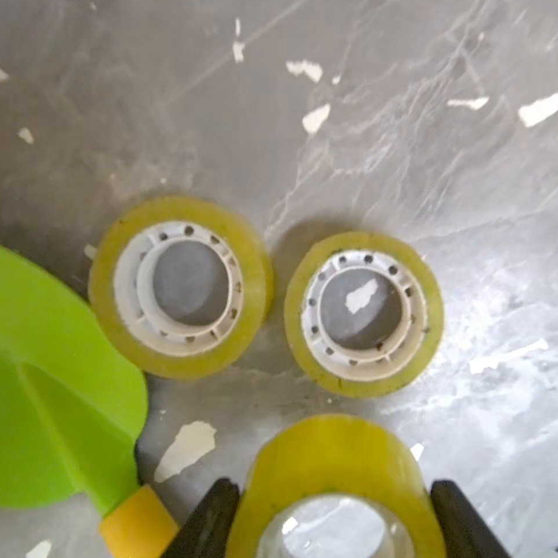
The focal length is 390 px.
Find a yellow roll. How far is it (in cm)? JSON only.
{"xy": [172, 349], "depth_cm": 11.2}
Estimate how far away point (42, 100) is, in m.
0.118
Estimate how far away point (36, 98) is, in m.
0.118
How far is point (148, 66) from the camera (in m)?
0.117
